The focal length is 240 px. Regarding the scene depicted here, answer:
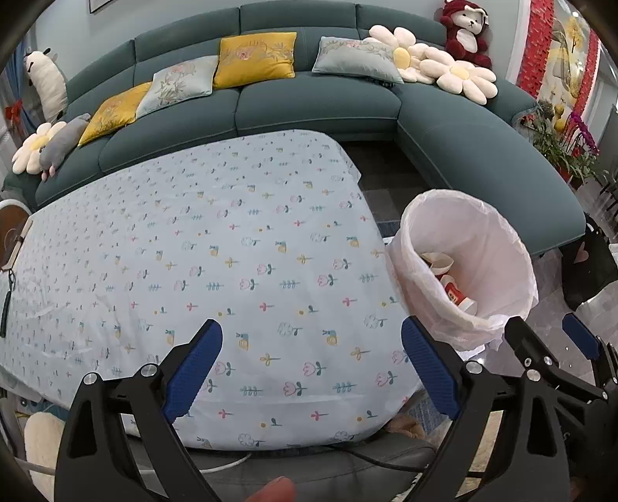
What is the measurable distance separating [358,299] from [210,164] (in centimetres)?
39.7

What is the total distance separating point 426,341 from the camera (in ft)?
0.286

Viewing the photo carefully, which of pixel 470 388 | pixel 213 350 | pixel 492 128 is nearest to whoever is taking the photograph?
pixel 470 388

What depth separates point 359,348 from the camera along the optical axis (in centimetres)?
24.2

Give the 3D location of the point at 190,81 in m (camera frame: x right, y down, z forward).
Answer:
(-0.557, -0.798, 0.813)

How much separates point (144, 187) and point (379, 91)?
970mm

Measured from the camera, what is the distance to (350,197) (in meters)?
0.376

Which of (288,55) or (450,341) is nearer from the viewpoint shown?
(450,341)

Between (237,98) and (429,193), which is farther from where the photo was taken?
(237,98)

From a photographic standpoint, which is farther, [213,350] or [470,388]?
[213,350]

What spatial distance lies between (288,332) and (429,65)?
5.096ft

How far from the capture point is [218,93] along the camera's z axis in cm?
86.3

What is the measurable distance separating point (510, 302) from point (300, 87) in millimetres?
1013

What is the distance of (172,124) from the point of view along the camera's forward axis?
76.4cm

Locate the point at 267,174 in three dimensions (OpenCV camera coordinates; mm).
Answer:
(-76, -140, 418)

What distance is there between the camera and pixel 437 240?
0.430m

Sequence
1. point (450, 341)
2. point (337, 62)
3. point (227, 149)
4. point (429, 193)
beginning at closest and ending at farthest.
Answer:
point (450, 341)
point (429, 193)
point (227, 149)
point (337, 62)

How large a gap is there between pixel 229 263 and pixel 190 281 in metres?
0.061

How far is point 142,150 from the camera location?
76.2cm

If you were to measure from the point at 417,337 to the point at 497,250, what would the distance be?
38.8 cm

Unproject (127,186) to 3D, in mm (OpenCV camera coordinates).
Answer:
(-430, -154, 434)

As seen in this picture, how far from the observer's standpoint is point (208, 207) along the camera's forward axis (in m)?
0.372

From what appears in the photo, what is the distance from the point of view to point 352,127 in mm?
902
